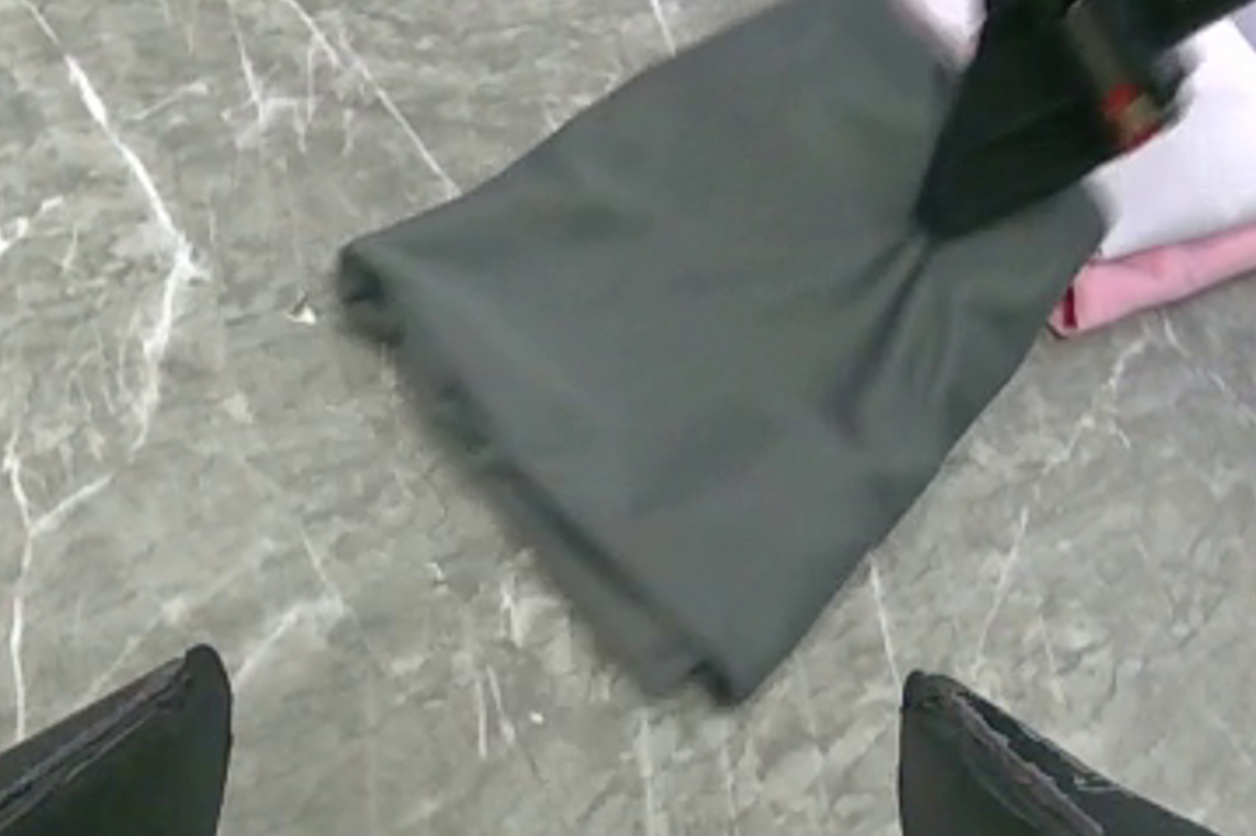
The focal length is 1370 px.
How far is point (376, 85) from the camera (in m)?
0.532
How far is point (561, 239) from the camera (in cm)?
50.9
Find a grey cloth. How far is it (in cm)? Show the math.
Pixel: (694, 341)
Endpoints: (595, 107), (912, 503)
Apparent size = sqrt((912 - 595)**2 + (503 - 107)**2) = 507 px
Physical size ~ 20.3 cm
Distance from the camera = focal length * physical size / apparent size = 1370 * 20.3 / 507 = 54.9 cm
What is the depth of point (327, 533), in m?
0.426
